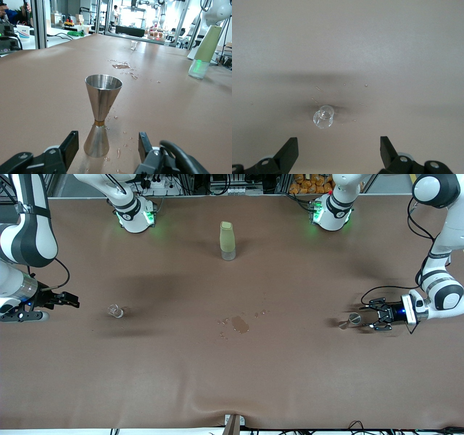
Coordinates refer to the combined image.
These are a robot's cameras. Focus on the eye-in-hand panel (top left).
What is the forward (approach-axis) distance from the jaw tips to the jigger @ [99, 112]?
20 mm.
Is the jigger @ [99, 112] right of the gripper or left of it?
Left.
